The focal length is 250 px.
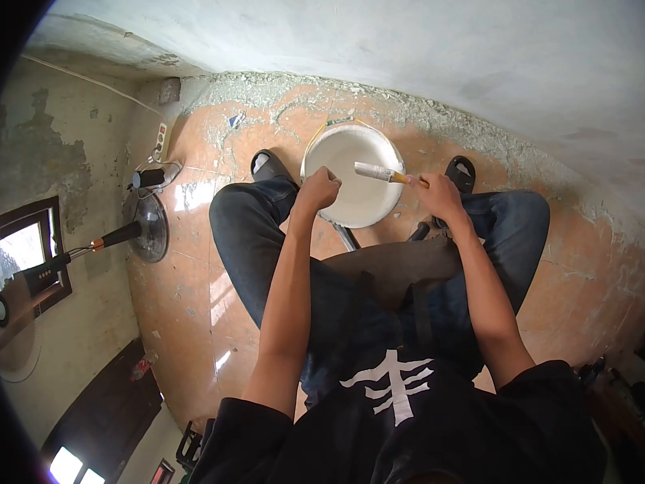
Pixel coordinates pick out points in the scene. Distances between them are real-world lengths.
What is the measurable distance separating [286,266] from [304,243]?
4.4cm

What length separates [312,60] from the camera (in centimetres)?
62.6

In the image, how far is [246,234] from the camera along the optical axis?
1.262 feet

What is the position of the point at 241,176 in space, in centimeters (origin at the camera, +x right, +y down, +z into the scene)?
(-32.4, -25.3, 92.1)

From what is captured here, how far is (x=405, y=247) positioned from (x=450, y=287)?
0.392 feet

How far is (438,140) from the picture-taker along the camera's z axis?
0.78 meters

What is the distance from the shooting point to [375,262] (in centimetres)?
47.2

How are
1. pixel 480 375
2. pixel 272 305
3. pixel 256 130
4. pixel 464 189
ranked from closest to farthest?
pixel 272 305
pixel 480 375
pixel 464 189
pixel 256 130

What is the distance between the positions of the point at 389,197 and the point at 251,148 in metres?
0.56

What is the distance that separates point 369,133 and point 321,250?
48.3 cm

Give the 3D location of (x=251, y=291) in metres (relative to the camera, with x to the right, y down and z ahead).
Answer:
(-0.118, 0.081, 0.395)

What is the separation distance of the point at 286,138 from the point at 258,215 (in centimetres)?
55.9

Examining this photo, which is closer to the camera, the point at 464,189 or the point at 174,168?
the point at 464,189

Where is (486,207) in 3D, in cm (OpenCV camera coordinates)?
(37.4, -7.8, 47.3)

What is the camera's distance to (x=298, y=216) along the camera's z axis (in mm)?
383

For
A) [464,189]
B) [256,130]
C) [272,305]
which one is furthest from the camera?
[256,130]

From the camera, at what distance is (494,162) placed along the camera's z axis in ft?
2.48

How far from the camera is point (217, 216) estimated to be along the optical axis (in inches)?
15.34

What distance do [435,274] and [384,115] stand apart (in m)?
0.62

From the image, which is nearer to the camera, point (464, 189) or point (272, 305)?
point (272, 305)

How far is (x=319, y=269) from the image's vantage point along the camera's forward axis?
455 millimetres

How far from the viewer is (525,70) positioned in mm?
285

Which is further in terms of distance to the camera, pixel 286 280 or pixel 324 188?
pixel 324 188
